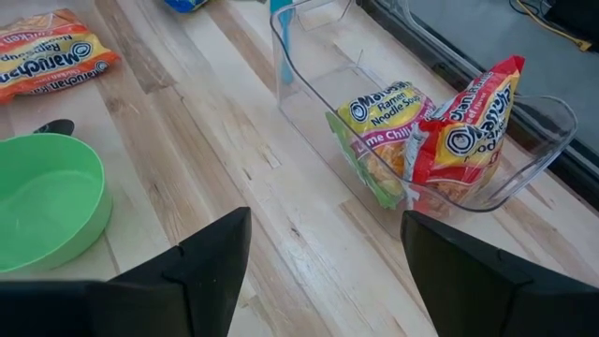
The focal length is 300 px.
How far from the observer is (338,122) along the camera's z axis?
11.75 inches

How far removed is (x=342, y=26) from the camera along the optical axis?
1.521ft

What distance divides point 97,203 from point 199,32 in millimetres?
288

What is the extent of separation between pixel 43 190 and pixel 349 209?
29.2 centimetres

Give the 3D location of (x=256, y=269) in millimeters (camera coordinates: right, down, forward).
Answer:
(-37, 87, 269)

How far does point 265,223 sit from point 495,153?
0.679 feet

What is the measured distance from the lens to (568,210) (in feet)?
1.096

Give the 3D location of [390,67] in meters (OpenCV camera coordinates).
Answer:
(0.128, -0.144, 0.426)

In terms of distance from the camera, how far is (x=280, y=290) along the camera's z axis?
0.261m

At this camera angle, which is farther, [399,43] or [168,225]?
[399,43]

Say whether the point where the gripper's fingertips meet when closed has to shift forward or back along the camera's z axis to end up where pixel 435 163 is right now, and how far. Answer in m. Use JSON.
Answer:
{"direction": "forward", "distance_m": 0.131}

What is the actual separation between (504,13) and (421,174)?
2.708 metres

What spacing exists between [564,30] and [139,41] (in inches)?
110.70

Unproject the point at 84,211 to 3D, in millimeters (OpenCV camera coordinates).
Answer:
(-196, 37, 276)

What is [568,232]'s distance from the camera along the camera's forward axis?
32.0cm

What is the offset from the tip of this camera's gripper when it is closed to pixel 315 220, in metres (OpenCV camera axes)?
(0.006, 0.030, 0.189)

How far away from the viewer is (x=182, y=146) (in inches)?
12.82

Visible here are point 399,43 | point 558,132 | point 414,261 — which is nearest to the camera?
point 414,261

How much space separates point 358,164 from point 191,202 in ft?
0.547

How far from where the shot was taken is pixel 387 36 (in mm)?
462

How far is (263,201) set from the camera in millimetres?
302

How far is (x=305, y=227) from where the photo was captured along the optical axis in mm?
293

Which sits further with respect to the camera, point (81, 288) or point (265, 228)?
point (265, 228)

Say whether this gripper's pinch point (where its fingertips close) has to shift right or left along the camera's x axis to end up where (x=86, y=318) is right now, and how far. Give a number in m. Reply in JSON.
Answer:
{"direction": "left", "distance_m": 0.036}

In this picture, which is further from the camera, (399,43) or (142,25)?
(399,43)

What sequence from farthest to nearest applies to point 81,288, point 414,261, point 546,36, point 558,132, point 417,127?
1. point 546,36
2. point 558,132
3. point 417,127
4. point 414,261
5. point 81,288

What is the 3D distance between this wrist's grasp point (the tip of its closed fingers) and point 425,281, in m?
0.036
